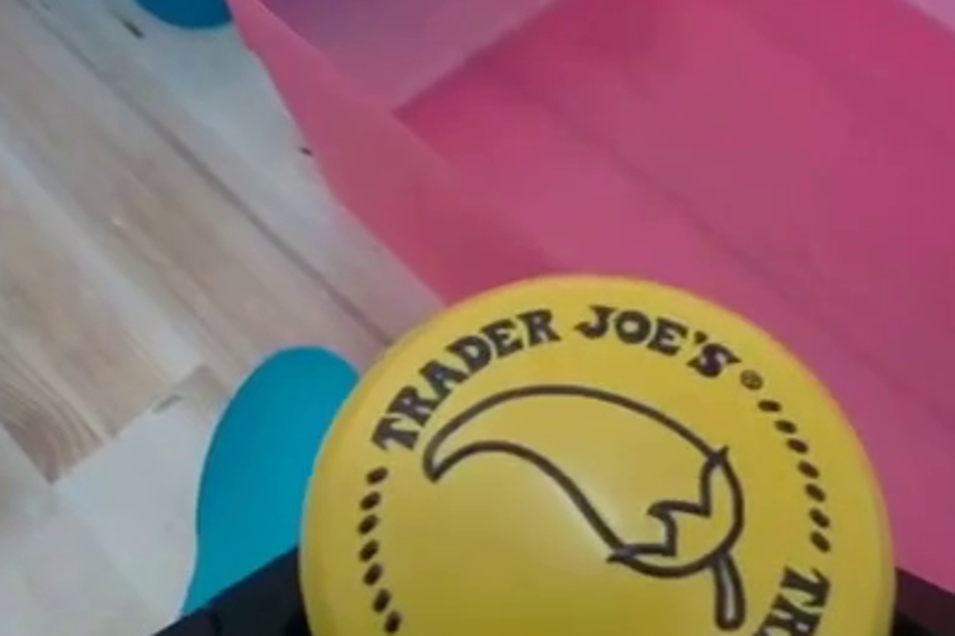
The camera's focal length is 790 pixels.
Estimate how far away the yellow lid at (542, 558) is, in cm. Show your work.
True size ~ 5.2 cm
Opposite edges: (298, 558), (893, 558)
Size in the image = 893 - 298 = 595 px
Distance from the camera = focal length * true size / size in the image = 790 * 5.2 / 595 = 6.9 cm
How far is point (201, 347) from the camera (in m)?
0.191
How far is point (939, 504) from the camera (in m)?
0.175
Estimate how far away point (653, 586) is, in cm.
6.5
